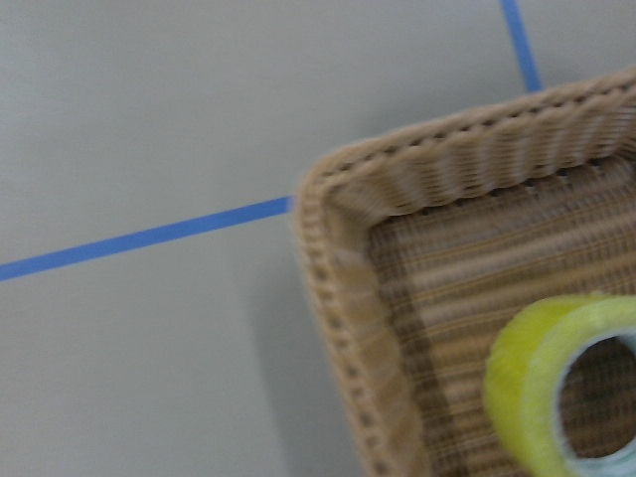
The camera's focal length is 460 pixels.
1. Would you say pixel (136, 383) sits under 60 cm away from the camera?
Yep
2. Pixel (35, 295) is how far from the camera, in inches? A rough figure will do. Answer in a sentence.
Pixel (35, 295) lies at roughly 12 in from the camera.
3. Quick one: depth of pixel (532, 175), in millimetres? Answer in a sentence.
Looking through the camera, pixel (532, 175) is about 292 mm away.
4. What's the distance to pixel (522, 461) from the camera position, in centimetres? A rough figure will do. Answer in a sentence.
The z-distance from the camera to pixel (522, 461) is 25 cm.
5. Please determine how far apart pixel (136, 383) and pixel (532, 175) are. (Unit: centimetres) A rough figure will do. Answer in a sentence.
Pixel (136, 383) and pixel (532, 175) are 29 cm apart.
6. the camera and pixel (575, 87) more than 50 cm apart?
Nope
